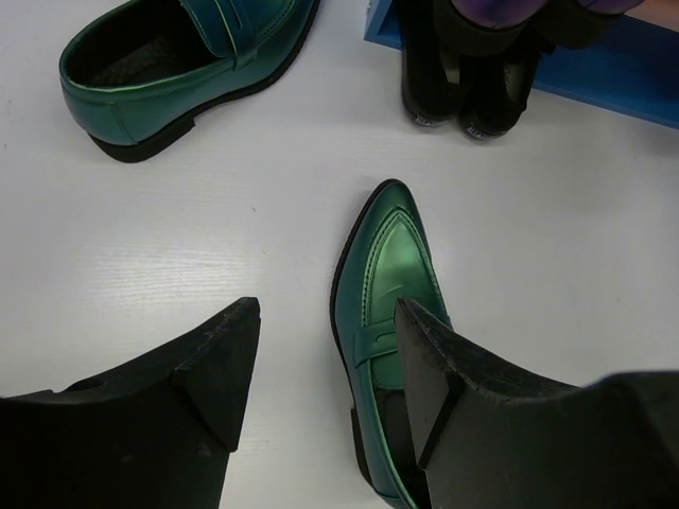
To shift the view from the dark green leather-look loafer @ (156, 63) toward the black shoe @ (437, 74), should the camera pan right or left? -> right
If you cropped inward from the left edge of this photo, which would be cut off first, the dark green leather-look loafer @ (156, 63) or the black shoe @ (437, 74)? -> the dark green leather-look loafer
